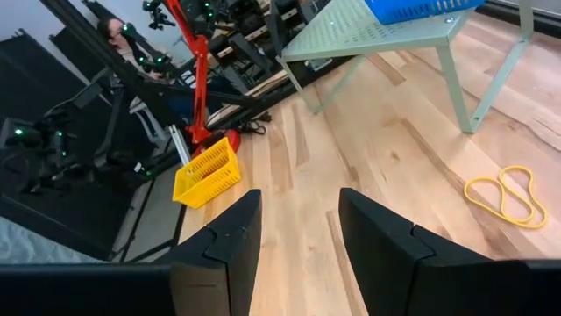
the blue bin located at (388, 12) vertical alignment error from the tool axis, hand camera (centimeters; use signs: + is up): +10.3
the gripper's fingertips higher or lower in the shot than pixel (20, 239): higher
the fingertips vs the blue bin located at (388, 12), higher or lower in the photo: lower
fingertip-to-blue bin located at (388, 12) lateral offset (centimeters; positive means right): +13.5
